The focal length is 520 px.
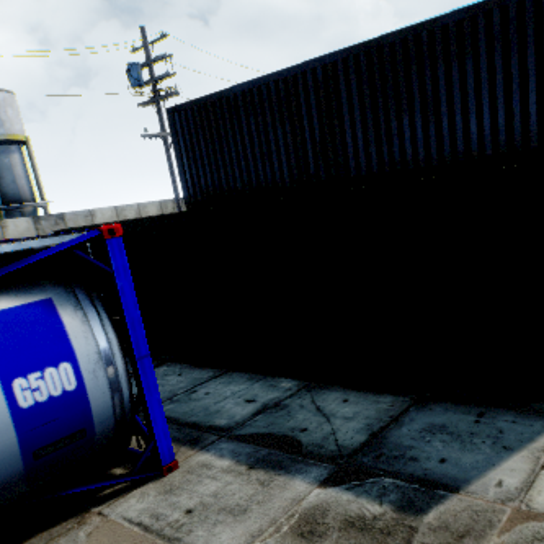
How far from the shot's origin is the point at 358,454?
5.91 m

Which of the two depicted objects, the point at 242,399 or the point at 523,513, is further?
the point at 242,399

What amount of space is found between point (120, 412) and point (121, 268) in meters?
1.63

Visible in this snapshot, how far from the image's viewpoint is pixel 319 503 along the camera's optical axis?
5.09 meters

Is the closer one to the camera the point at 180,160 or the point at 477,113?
the point at 477,113

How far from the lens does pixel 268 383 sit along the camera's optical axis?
8.91 metres

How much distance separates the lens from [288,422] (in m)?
7.18

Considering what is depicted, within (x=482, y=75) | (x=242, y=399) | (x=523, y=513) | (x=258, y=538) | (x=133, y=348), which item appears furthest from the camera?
(x=482, y=75)

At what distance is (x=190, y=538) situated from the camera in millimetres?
4951

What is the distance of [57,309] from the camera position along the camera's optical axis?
567 centimetres

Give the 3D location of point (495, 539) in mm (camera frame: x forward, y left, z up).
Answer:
(4058, -1911, -2292)

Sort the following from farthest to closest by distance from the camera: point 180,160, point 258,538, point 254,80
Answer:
point 180,160 > point 254,80 > point 258,538

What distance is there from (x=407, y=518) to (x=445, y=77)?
9.05 metres

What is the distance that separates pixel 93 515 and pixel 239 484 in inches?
63.1

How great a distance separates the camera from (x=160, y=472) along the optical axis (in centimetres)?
629

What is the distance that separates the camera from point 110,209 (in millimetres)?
24876

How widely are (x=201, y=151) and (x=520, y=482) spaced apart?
13.3 metres

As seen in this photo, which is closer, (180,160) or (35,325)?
(35,325)

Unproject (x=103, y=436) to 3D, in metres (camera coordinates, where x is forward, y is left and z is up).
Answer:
(5.95, 1.87, -1.89)

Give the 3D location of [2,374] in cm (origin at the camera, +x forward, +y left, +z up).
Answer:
(514, 251, -100)

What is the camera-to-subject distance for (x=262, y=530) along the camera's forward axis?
4.85 m

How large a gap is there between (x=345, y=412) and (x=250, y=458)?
5.16ft

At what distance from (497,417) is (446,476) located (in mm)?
1491
